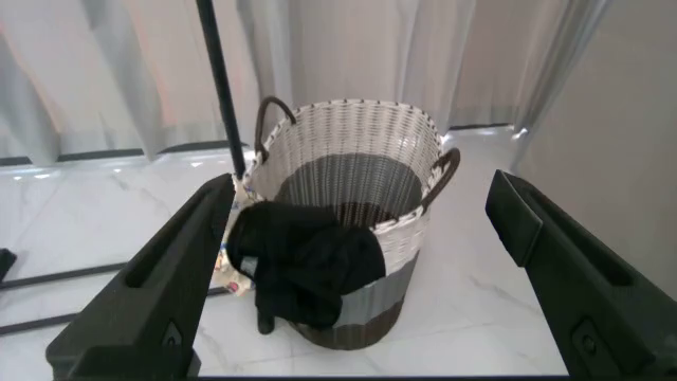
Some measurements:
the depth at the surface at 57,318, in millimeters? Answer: Around 834 mm.
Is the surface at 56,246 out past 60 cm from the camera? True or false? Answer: True.
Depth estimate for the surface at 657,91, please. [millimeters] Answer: 887 mm or so.
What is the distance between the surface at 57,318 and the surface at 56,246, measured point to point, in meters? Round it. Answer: 0.28 m
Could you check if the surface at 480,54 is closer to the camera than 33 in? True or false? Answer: False.
